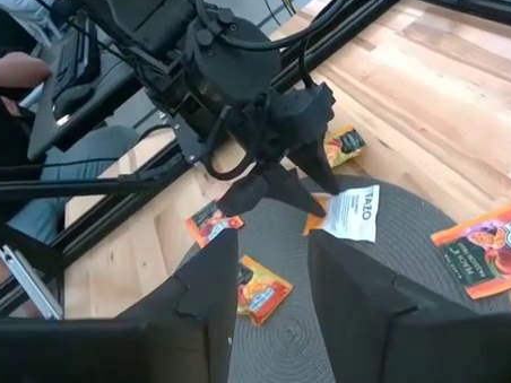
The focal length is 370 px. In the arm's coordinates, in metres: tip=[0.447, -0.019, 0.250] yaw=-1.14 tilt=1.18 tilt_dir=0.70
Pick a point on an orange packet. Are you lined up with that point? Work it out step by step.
Orange packet: at (501, 253)
Spot straight below the gripper: below the image
Gap right in the image ≈ 0.083 m
Gap up in the image ≈ 0.099 m
Image right, in the arm's axes = (cos(yaw), sin(yaw)) = (cos(-1.14), sin(-1.14)) = (0.418, -0.909)
Image up, in the arm's axes = (-sin(yaw), cos(yaw)) = (0.909, 0.418)
Move = gap right * image right + gap up * image up = 0.083 * (0.418, -0.909) + 0.099 * (0.909, 0.418) = (0.125, -0.034) m
New position = tip + move = (0.447, -0.019) + (0.125, -0.034) = (0.572, -0.053) m
Length of the move = sqrt(0.125^2 + (-0.034)^2) = 0.130 m
Lined up (within 0.02 m)? 0.130 >= 0.02, so no
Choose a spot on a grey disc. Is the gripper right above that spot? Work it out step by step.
Grey disc: at (278, 349)
Spot straight below the gripper: below the image
Gap right in the image ≈ -0.127 m
Gap up in the image ≈ 0.059 m
Image right, in the arm's axes = (cos(yaw), sin(yaw)) = (cos(-1.14), sin(-1.14)) = (0.418, -0.909)
Image up, in the arm's axes = (-sin(yaw), cos(yaw)) = (0.909, 0.418)
Move = gap right * image right + gap up * image up = -0.127 * (0.418, -0.909) + 0.059 * (0.909, 0.418) = (0.001, 0.140) m
New position = tip + move = (0.447, -0.019) + (0.001, 0.140) = (0.448, 0.121) m
Length of the move = sqrt(0.001^2 + 0.140^2) = 0.140 m
Lined up (within 0.02 m)? 0.140 >= 0.02, so no
